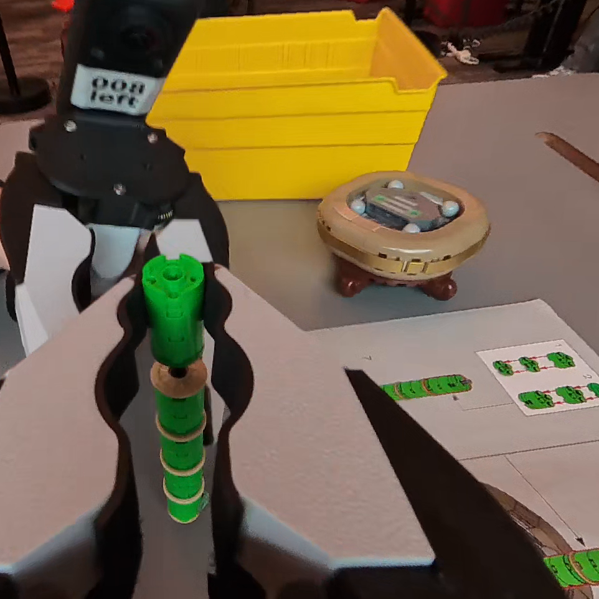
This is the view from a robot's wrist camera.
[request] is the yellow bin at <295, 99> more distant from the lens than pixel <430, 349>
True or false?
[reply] true
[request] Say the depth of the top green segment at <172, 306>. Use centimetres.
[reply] roughly 12.1 centimetres
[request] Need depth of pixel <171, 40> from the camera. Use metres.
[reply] roughly 0.195 metres
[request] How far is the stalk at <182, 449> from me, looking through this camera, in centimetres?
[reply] roughly 16.0 centimetres
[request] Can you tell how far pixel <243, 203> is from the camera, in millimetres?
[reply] roughly 447 millimetres
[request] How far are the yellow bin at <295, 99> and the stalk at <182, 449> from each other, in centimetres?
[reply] roughly 30.4 centimetres
